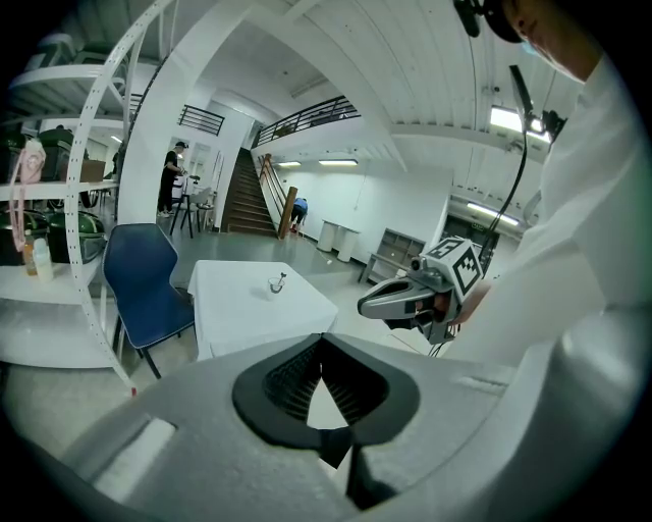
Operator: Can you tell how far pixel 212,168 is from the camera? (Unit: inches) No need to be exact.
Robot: It's roughly 133 in from the lens.
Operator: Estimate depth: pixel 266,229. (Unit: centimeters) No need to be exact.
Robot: Close to 356 cm.
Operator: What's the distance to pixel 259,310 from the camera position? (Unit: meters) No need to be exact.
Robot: Looks like 0.60 m.
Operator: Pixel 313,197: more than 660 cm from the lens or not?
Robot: no
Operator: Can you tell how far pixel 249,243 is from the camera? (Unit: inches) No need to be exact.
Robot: 103 in, roughly.
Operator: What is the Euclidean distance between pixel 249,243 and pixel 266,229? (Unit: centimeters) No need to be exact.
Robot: Estimated: 103 cm.
